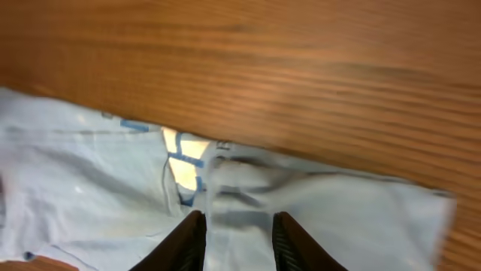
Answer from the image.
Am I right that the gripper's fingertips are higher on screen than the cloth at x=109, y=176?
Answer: no
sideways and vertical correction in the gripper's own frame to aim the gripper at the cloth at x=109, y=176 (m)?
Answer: 0.140 metres left and 0.079 metres down
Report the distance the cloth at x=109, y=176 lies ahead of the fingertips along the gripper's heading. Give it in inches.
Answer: about 5.8 inches
